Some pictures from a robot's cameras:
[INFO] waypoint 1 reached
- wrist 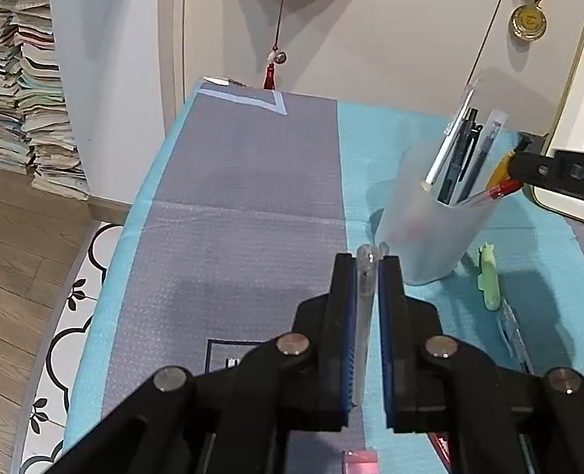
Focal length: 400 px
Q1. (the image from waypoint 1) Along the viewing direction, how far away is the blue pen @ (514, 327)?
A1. The estimated depth of the blue pen @ (514, 327) from the camera is 28.1 cm.

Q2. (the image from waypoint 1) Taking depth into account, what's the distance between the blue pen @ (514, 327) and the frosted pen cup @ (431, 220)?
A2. As the crow flies, the blue pen @ (514, 327) to the frosted pen cup @ (431, 220) is 12.7 cm.

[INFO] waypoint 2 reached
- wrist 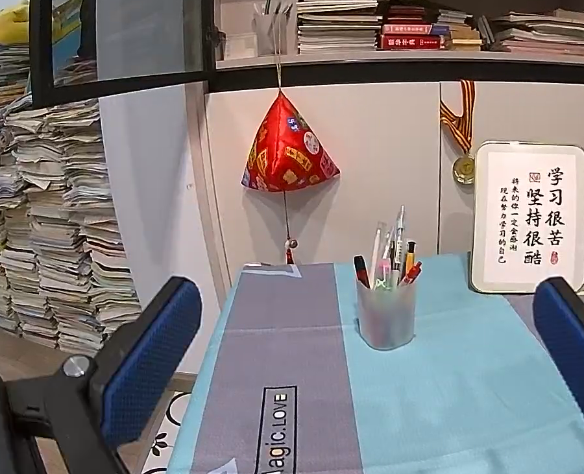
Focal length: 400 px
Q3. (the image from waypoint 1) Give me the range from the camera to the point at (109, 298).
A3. From where the picture was taken, the point at (109, 298) is about 26.8 cm away.

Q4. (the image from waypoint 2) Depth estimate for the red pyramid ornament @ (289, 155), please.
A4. The range from the camera to the red pyramid ornament @ (289, 155) is 72.1 cm.

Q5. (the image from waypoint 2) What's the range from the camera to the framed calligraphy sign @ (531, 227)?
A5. The framed calligraphy sign @ (531, 227) lies at roughly 53.4 cm from the camera.

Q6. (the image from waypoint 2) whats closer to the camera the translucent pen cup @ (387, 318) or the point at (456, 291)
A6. Between the translucent pen cup @ (387, 318) and the point at (456, 291), the one closer to the camera is the translucent pen cup @ (387, 318).

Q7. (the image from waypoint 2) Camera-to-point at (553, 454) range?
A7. The estimated depth of the point at (553, 454) from the camera is 28.3 cm.

